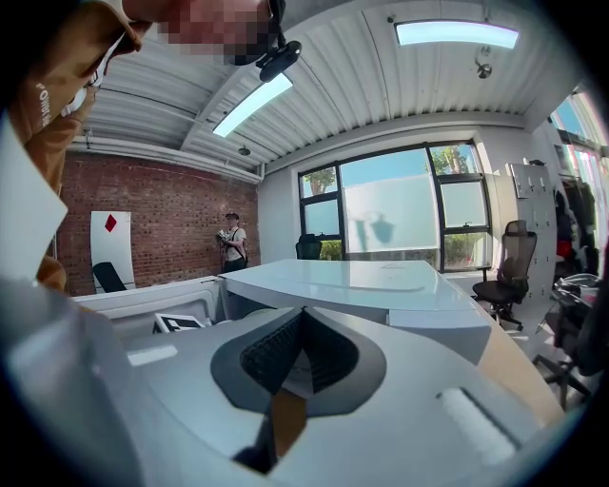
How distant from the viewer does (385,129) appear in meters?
1.753

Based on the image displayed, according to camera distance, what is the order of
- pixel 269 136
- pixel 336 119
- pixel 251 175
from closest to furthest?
pixel 336 119 → pixel 269 136 → pixel 251 175

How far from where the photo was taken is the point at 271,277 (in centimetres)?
28.8

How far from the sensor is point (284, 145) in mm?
2433

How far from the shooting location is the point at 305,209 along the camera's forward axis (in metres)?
3.057

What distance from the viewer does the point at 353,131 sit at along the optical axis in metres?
2.029

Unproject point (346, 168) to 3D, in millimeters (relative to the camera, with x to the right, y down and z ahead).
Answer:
(791, -1382, 2539)

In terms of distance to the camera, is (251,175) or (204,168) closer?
(204,168)

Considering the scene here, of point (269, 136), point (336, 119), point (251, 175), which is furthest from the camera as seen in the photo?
point (251, 175)

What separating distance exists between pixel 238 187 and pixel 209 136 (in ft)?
4.261

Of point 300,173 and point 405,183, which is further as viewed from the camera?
point 300,173

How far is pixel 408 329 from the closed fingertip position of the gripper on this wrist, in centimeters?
9.8

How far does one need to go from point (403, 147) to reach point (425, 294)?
9.482 feet

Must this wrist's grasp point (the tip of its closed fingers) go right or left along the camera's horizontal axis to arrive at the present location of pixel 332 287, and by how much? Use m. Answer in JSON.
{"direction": "right", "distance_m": 0.047}

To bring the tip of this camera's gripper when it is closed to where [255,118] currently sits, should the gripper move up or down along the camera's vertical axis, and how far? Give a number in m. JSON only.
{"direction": "up", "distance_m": 1.847}

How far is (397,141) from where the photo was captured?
1.834 metres

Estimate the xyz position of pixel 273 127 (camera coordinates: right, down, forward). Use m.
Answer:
(-0.512, -1.807, 1.928)

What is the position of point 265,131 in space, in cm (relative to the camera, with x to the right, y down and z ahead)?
(-66.7, -179.5, 198.8)

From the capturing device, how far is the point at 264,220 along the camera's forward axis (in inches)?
130.04

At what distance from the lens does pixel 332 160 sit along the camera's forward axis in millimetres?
2584

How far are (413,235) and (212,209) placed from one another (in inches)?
144.02

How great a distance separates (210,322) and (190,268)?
8.654 feet

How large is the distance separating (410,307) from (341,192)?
8.946 ft

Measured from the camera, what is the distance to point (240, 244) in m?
2.210

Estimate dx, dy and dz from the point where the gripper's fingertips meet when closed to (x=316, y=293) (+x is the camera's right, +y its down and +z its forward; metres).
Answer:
(0.022, 0.019, 0.084)

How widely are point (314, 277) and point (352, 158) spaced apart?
285.2 centimetres

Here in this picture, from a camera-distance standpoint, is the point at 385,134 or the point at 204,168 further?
the point at 204,168
